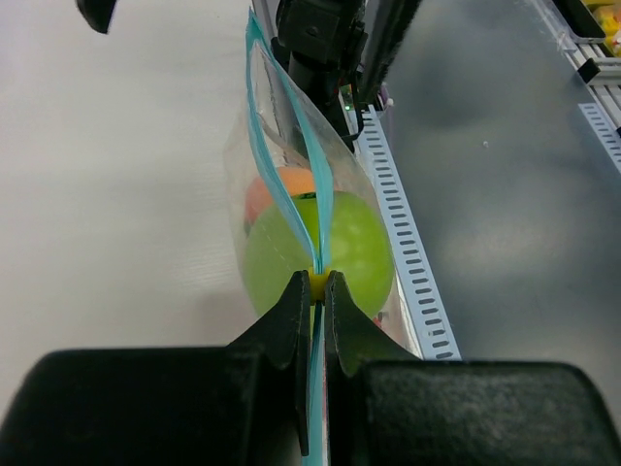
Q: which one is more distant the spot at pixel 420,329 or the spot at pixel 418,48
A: the spot at pixel 418,48
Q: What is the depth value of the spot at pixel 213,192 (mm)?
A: approximately 395mm
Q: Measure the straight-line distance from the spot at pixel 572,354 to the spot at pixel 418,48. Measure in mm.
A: approximately 450mm
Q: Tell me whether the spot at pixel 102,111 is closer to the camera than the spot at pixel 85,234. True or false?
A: false
